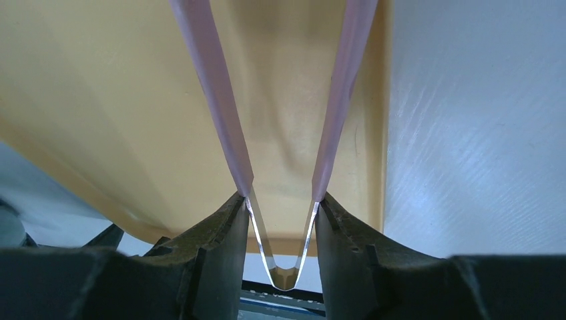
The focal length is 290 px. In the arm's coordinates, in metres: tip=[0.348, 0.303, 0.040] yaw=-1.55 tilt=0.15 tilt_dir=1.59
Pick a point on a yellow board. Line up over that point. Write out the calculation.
Yellow board: pixel (107, 121)
Where the gripper would land: (288, 157)
Offset right in the image ≈ -0.106 m
Offset up in the image ≈ 0.012 m
Image right, in the arm's axes = (cos(yaw), sin(yaw)) = (cos(-1.55), sin(-1.55)) = (0.021, -1.000)
Image up, in the arm's axes = (-sin(yaw), cos(yaw)) = (1.000, 0.021)
Move = offset right × image right + offset up × image up = -0.106 × (0.021, -1.000) + 0.012 × (1.000, 0.021) = (0.010, 0.106) m
New position = tip + move = (0.348, 0.303) + (0.010, 0.106) = (0.358, 0.409) m
Length of the move = √(0.010² + 0.106²) = 0.106 m
Lined up to begin with (within 0.02 m)? 0.106 ≥ 0.02, so no
